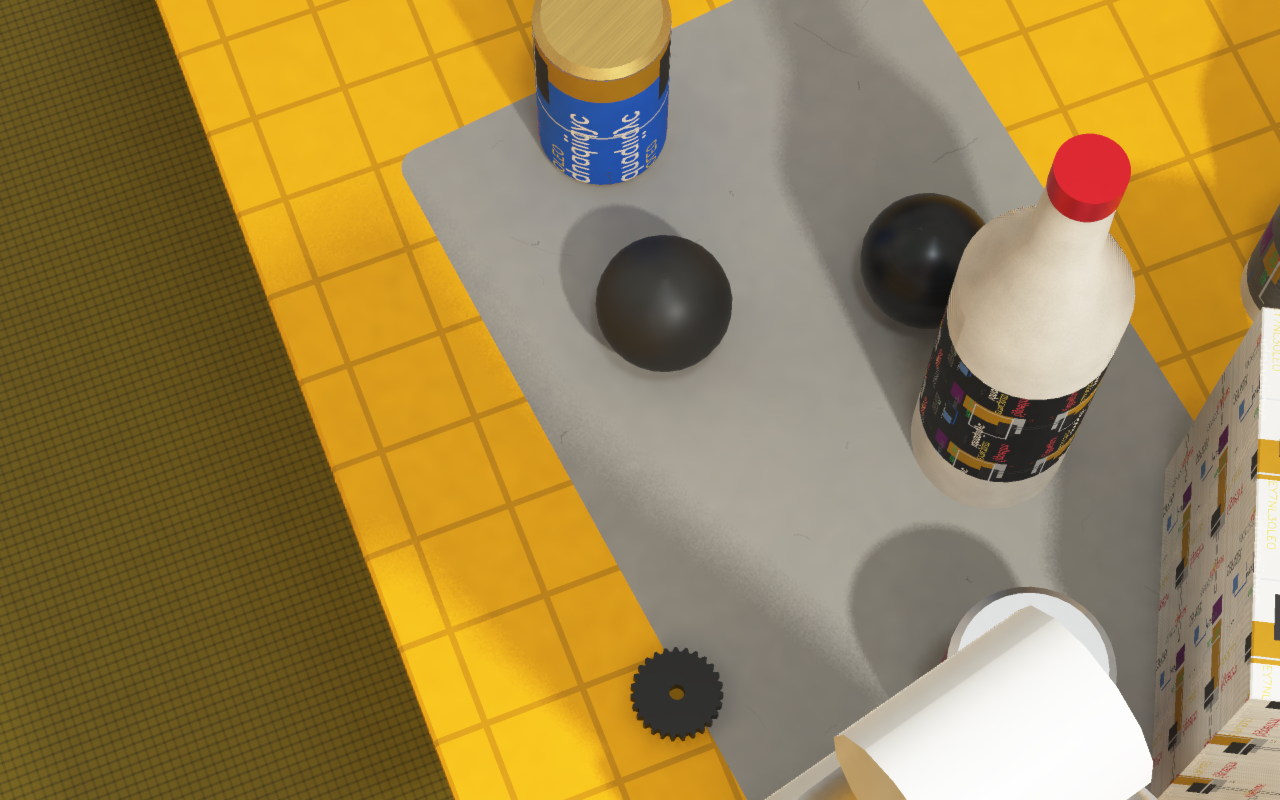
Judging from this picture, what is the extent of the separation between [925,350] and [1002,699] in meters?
0.544

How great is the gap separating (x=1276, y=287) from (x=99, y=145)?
1392 mm

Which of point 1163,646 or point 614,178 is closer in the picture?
point 1163,646

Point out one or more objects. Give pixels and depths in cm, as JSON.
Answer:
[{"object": "can", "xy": [602, 85], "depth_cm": 123.0}, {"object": "bottle", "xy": [1027, 334], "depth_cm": 109.1}]

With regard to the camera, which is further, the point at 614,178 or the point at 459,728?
the point at 614,178

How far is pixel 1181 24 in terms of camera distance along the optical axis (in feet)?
4.502

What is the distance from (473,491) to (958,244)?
10.36 inches

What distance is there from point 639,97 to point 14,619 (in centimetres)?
116.5

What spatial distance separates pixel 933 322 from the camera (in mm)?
1274

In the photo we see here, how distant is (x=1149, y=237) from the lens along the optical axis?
132.9cm

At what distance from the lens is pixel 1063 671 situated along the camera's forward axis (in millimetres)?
777

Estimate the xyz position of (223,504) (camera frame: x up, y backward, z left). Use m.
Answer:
(-0.091, -2.272, 0.361)

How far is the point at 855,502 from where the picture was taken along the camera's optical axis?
1.277 meters

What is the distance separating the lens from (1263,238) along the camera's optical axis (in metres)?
1.275

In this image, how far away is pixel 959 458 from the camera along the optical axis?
1.228 meters

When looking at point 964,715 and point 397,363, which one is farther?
point 397,363

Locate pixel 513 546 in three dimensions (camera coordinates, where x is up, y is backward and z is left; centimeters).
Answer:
(-7.1, -126.8, 6.1)

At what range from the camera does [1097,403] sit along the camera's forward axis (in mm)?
1296
